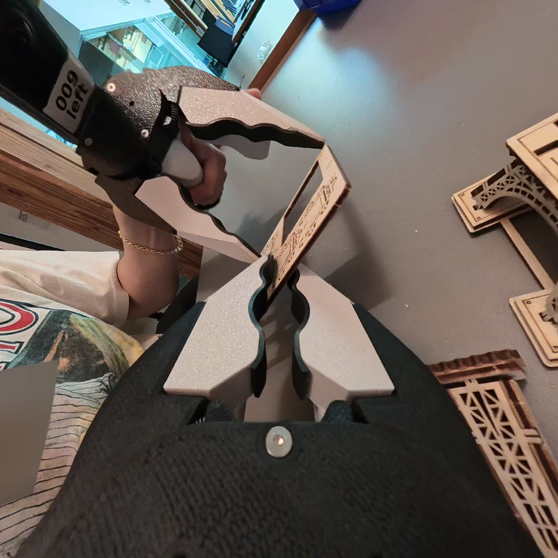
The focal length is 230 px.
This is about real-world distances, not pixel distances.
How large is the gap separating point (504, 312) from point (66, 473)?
1.123 ft

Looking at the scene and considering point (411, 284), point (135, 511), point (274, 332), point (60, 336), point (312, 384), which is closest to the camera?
point (135, 511)

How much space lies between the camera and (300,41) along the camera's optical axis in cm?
46.5

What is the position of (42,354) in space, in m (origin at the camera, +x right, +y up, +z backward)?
(-0.242, -0.077, -0.239)

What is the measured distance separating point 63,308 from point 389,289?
369 millimetres

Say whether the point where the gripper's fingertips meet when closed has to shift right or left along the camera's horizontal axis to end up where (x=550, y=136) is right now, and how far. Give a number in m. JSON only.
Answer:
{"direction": "right", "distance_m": 0.083}

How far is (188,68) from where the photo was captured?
158 mm

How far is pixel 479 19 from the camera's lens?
0.519ft

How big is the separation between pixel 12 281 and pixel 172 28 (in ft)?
21.321

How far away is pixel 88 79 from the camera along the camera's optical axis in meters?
0.151

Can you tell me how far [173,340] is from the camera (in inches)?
3.06

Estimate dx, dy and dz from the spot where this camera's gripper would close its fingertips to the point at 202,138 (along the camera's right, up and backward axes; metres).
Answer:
(-0.055, 0.087, -0.016)

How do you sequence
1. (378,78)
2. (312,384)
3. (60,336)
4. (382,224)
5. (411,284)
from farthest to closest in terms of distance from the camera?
1. (60,336)
2. (378,78)
3. (382,224)
4. (411,284)
5. (312,384)

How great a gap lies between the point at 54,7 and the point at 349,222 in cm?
573.0

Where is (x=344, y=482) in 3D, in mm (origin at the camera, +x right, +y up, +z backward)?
(12, -38, -44)

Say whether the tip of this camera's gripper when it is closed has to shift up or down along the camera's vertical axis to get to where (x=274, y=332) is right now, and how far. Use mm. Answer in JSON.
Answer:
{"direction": "down", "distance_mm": 57}

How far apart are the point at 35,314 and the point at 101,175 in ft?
0.687

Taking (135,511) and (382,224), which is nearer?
(135,511)

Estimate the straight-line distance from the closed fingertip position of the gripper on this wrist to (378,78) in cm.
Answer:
20.8

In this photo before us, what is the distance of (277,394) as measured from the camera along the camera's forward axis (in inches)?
6.23

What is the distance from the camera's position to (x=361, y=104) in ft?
0.729

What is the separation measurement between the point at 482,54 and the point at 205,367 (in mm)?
236

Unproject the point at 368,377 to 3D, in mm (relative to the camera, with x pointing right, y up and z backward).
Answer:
(26, -28, -67)

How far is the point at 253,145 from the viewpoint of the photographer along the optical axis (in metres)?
0.184

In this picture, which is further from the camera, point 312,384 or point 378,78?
point 378,78

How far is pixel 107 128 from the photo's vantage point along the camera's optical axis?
6.28 inches

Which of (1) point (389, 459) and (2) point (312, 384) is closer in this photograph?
(1) point (389, 459)
